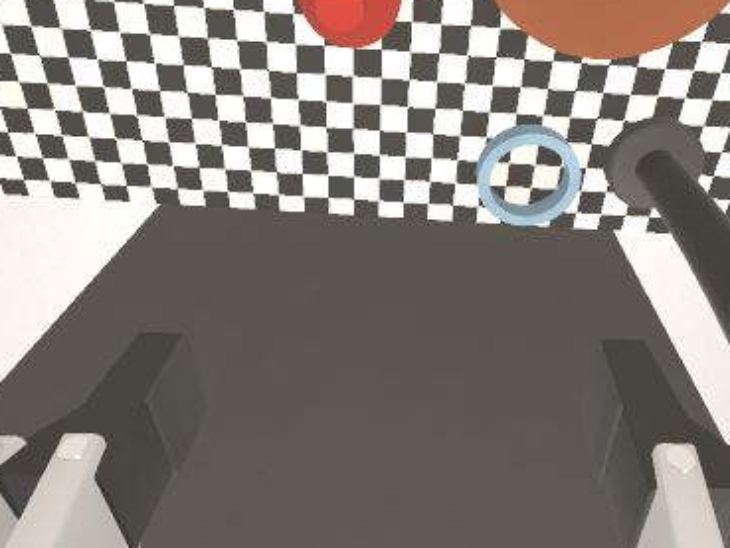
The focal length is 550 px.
Need depth of the surface at (624,169) from the camera. [inches] A rough figure will do. Leave out the unit. 19
Need depth of the surface at (501,450) from the camera. [inches] A rough figure will do. Leave out the unit. 24
Need depth of the surface at (727,70) from the camera. [inches] A rough figure will do. Leave out the unit. 17
Need depth of the surface at (418,529) from the camera. [inches] A rough figure will do. Leave out the unit. 22
Need depth of the surface at (539,416) from the camera. [inches] A rough figure will do. Leave out the unit. 25
